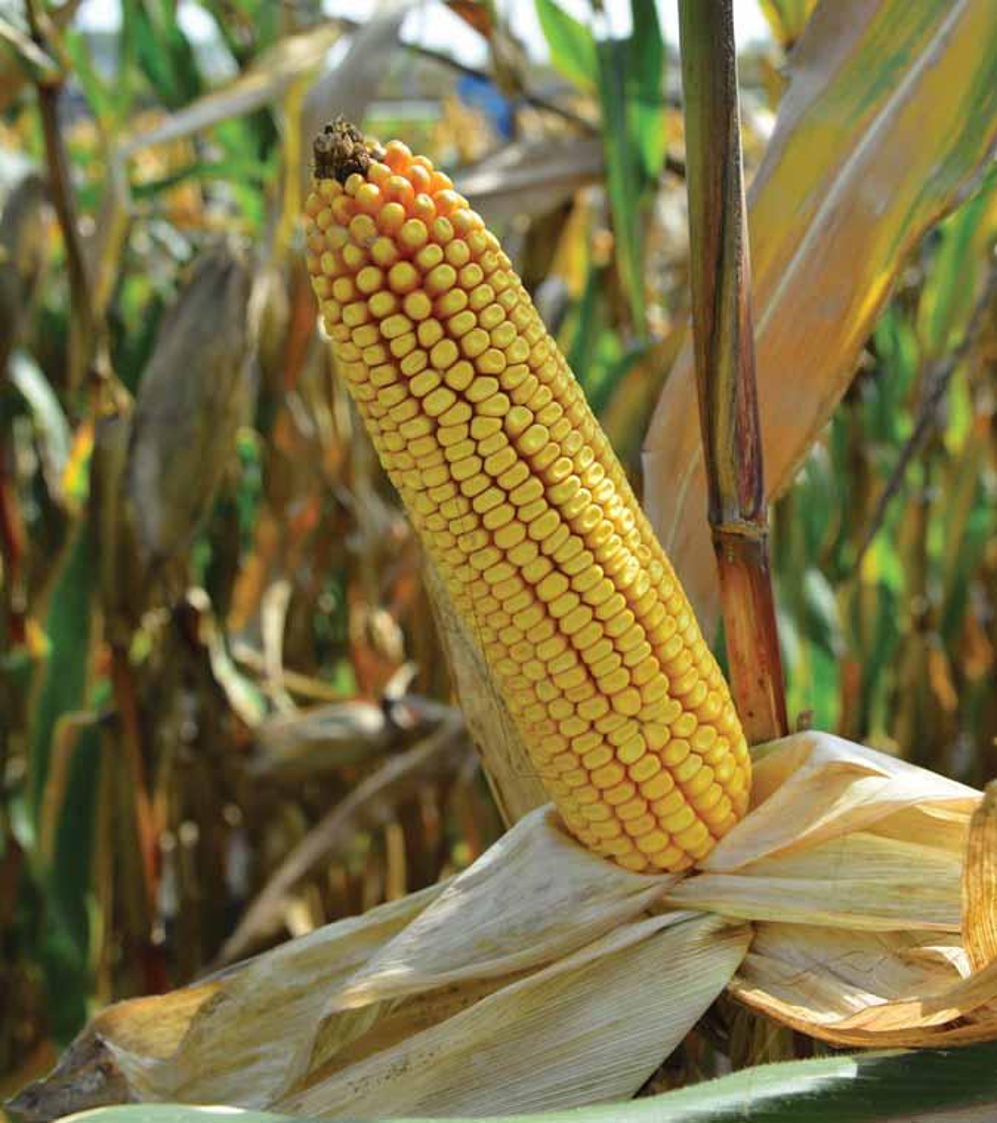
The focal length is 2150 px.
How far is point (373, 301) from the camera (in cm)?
47.5
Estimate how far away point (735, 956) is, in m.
0.521
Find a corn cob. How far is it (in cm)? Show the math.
Pixel: (524, 511)
Edge pixels: (329, 126), (695, 860)
Size in pixels = sqrt((695 - 329)^2 + (860 - 126)^2) = 820 px
True size: about 19.0 cm
Depth = focal length * true size / size in pixels = 2150 * 19.0 / 820 = 49.8 cm
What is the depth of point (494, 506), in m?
0.494
